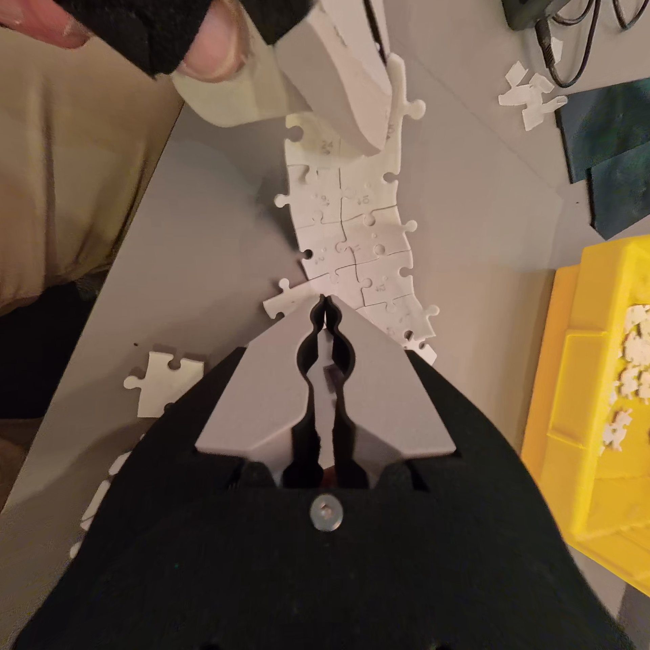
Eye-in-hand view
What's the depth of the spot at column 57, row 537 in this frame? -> 11.8cm
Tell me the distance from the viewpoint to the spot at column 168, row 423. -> 6.9cm
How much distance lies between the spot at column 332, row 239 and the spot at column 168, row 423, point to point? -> 11.2cm
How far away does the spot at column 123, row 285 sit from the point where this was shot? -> 12.2cm
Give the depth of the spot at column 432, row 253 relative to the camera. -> 18.5cm
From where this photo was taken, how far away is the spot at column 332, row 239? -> 14.4cm
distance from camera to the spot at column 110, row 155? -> 17.9cm
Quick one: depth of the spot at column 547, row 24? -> 20.8cm
